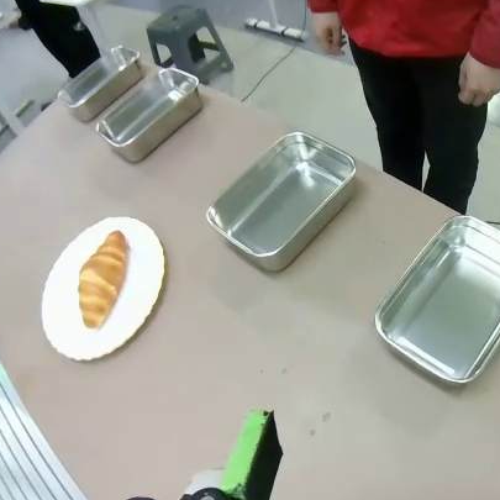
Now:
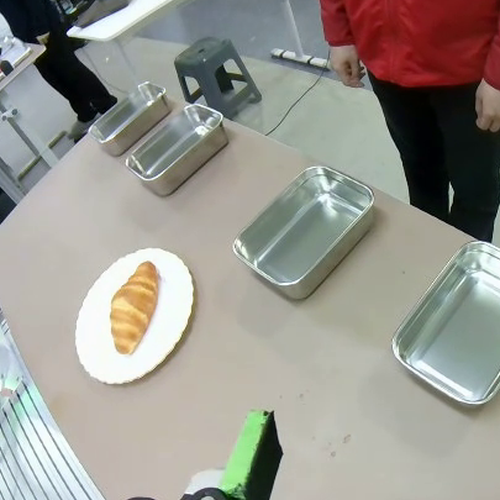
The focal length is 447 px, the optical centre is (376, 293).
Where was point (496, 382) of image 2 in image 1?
[480, 360]
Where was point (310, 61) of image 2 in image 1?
[284, 31]
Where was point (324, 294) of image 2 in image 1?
[301, 266]
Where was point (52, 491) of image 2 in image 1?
[19, 474]
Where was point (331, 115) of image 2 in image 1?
[304, 86]
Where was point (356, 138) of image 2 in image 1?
[329, 110]
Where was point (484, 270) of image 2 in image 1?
[468, 246]
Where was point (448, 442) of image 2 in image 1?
[431, 422]
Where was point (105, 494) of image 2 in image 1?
[72, 473]
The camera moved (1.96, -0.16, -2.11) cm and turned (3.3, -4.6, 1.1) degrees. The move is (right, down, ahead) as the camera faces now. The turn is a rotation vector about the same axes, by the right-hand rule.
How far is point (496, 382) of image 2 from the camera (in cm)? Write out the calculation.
In image 1: (480, 360)
Lens distortion: too large to triangulate
Depth by eye ≈ 48.2 cm
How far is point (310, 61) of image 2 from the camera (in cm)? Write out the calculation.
In image 1: (284, 31)
Lens distortion: too large to triangulate
Depth by eye ≈ 243.4 cm
